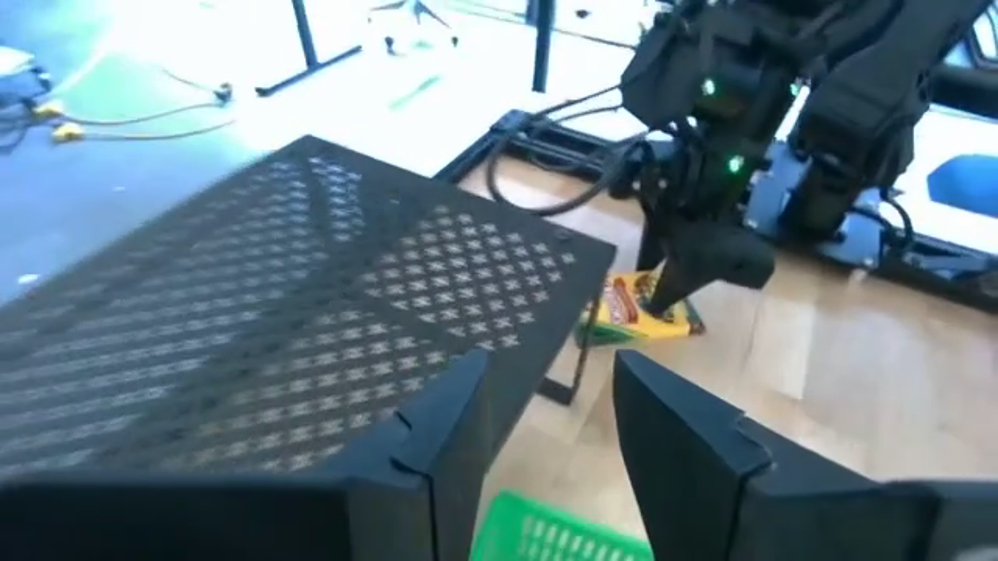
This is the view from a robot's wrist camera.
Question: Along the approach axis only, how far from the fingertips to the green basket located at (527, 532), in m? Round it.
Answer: 0.12

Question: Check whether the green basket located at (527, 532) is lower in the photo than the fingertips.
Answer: yes

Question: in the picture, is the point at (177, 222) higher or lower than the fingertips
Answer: higher

